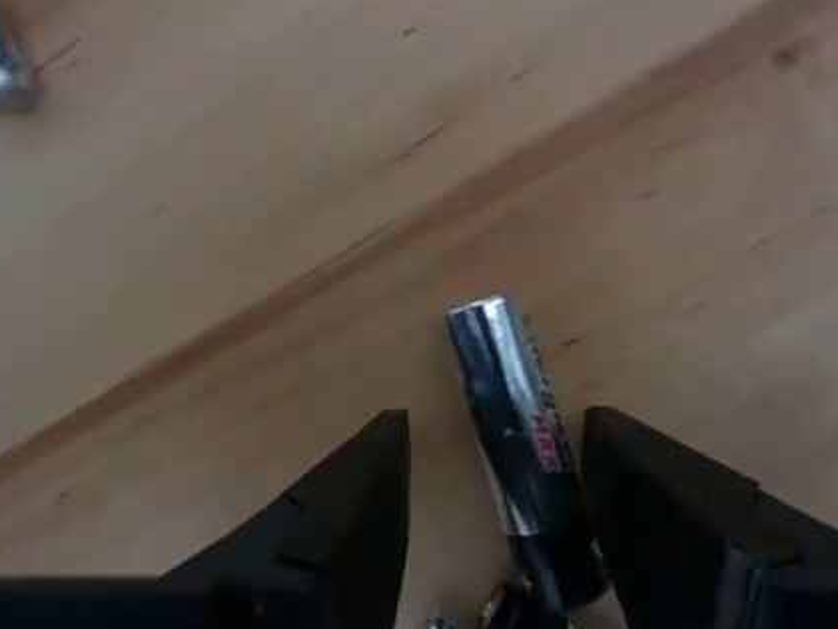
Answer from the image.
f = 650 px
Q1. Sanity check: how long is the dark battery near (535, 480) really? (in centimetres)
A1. around 5.0 cm

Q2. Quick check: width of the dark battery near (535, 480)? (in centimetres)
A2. around 1.2 cm

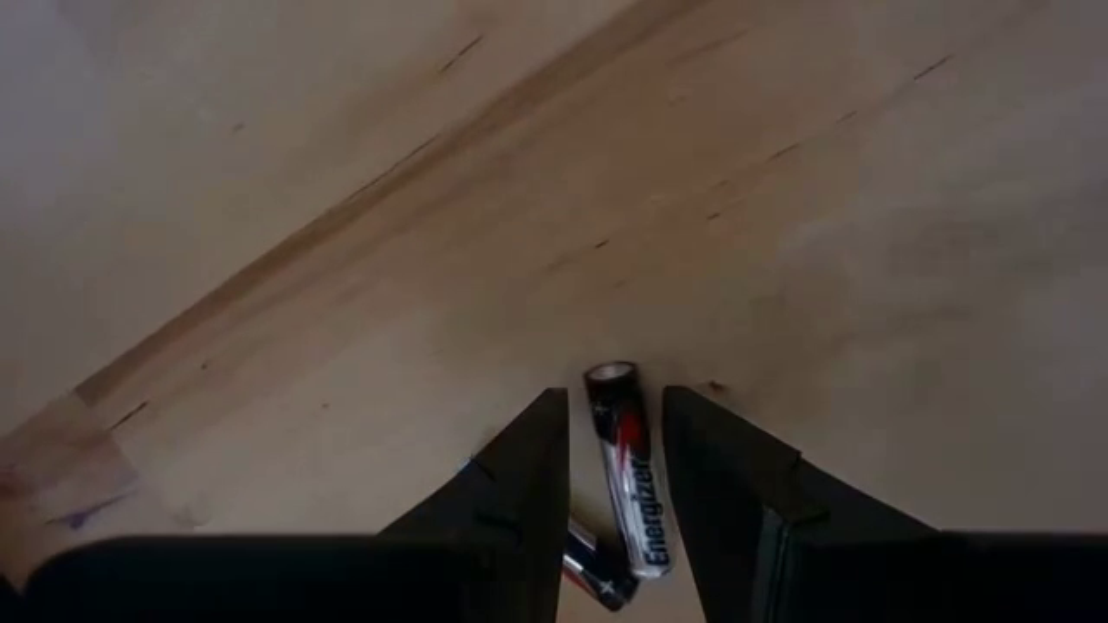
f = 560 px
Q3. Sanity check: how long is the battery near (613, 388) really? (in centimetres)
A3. around 4.4 cm

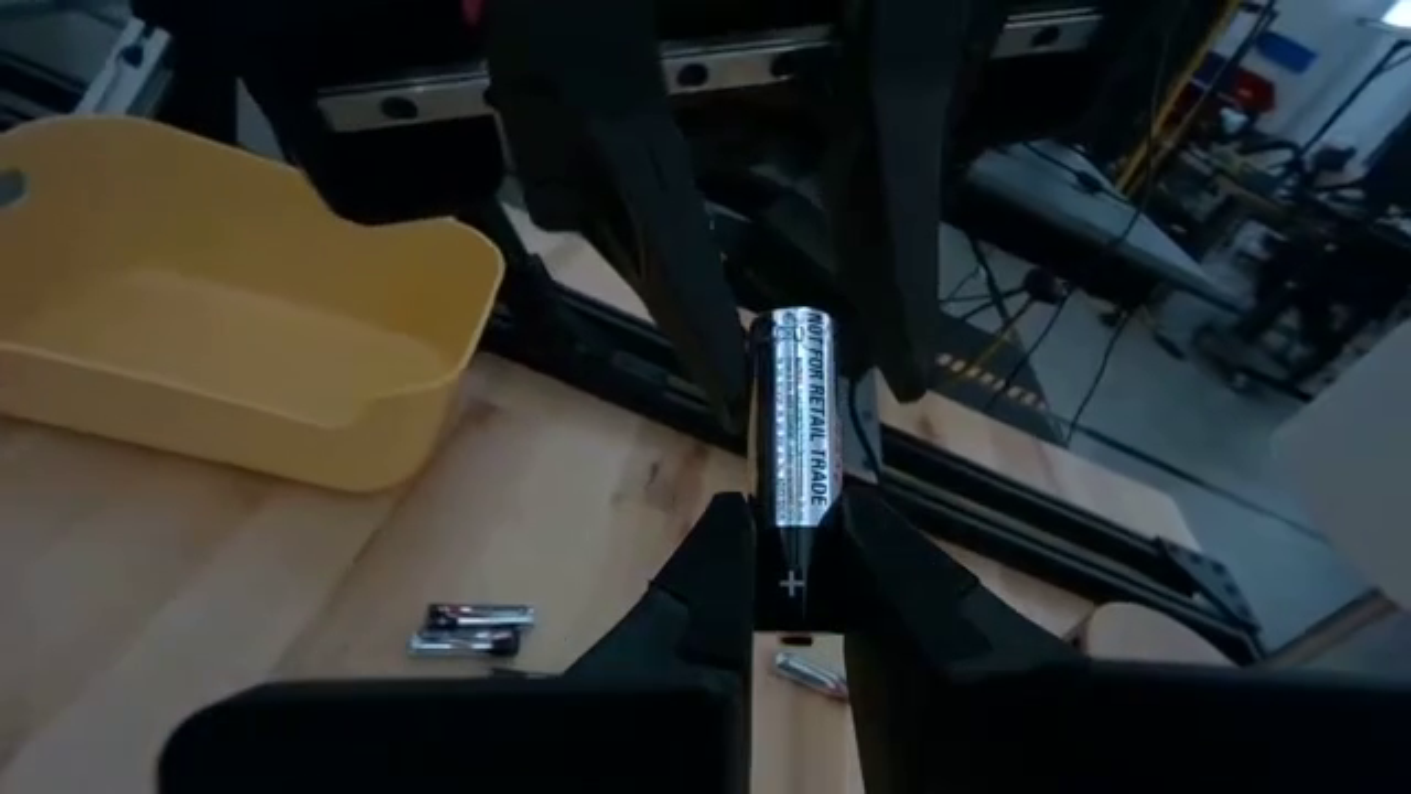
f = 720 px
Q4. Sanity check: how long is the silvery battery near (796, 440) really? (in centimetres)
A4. around 4.3 cm

